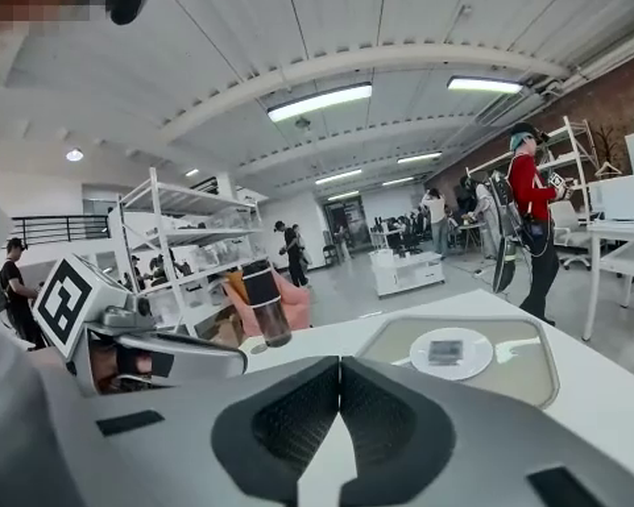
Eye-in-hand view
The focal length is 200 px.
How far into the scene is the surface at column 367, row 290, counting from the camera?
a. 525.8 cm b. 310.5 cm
b
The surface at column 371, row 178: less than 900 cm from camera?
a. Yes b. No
a
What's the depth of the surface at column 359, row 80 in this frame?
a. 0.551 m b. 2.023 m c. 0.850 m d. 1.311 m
b
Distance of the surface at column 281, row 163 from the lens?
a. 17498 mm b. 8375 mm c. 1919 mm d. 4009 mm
d
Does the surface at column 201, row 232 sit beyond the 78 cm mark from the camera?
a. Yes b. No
a
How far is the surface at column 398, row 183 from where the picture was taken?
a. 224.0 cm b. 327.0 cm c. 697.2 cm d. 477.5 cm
d
